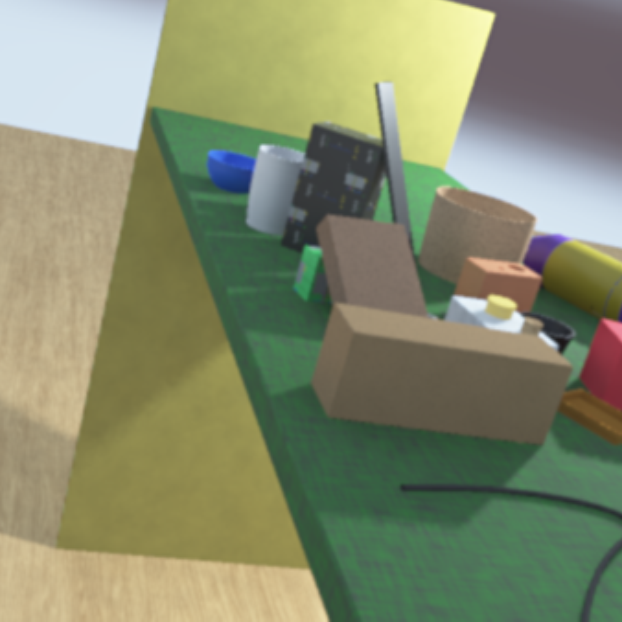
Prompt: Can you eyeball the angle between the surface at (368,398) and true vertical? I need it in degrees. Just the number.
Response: 0

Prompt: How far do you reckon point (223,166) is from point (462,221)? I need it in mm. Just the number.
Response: 321

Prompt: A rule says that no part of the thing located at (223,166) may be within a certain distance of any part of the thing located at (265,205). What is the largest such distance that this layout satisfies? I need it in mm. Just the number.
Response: 82

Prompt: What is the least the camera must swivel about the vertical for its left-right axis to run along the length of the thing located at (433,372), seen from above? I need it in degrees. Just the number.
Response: 14

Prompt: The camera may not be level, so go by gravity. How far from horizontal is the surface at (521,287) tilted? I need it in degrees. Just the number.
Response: 90

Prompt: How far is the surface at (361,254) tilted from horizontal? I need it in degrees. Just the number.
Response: 37

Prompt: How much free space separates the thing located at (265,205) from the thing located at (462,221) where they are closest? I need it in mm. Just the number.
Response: 152

